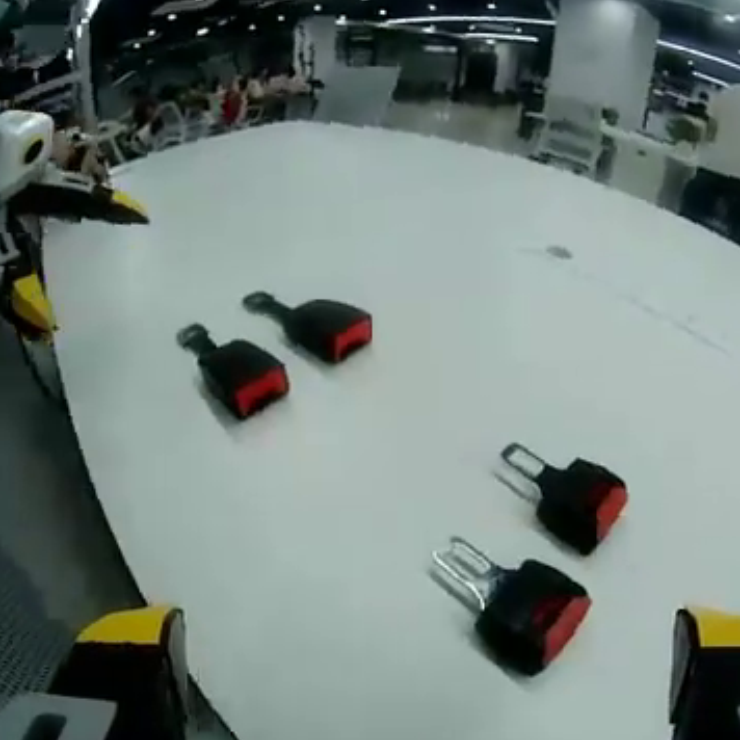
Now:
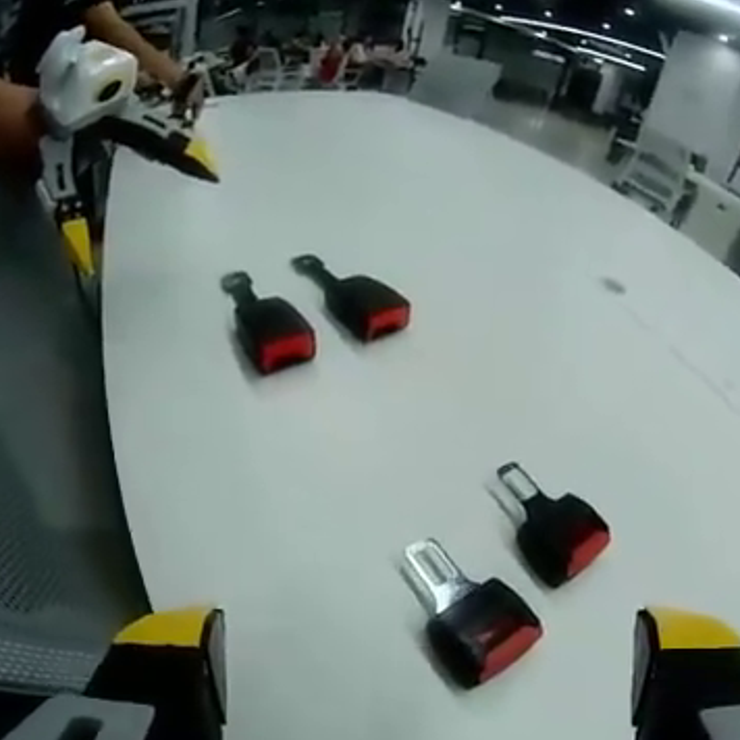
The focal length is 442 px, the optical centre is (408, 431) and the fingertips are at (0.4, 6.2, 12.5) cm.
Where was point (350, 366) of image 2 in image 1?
[325, 391]
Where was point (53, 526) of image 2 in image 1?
[61, 617]
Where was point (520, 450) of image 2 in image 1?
[516, 429]
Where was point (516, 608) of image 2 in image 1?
[559, 583]
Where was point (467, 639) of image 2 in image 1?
[520, 627]
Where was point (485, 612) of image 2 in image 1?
[530, 596]
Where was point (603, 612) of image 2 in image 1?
[637, 571]
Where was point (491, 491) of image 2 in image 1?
[500, 476]
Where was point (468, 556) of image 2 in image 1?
[495, 544]
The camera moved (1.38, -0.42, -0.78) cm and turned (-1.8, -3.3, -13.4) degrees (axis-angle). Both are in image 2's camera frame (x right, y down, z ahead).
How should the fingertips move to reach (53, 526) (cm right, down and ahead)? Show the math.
In image 1: (61, 617)
Lens distortion: too large to triangulate
Depth ≈ 20.9 cm
Right of the camera ≈ -22.7 cm
Down from the camera ≈ 6.1 cm
Offset = (right, down, depth) − fingertips = (-22.7, 6.1, 20.9) − (0.4, 6.2, 12.5) = (-23.1, -0.1, 8.4) cm
Between the fingers? no
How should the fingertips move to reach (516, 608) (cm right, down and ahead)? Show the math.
In image 1: (559, 583)
Lens distortion: noticeable, but triangulation still works here
With the camera's turn undone = (559, 583) rotated by (1.8, 3.3, 13.4) degrees = (547, 604)
Disparity in x = 547 − 516 = 31 px
Pixels from centre = 547 − 408 = 139 px
Depth = (focal length × move right − pixels from centre × move ahead) ÷ disparity = (442 × 1.38 − 139 × (-0.78)) ÷ 31 = (609.96 − (-108.42)) ÷ 31 = 718.38 ÷ 31 = 23.2 cm
Right of the camera ≈ 6.1 cm
Down from the camera ≈ 10.0 cm
Offset = (right, down, depth) − fingertips = (6.1, 10.0, 23.2) − (0.4, 6.2, 12.5) = (5.7, 3.8, 10.7) cm
Between the fingers? no
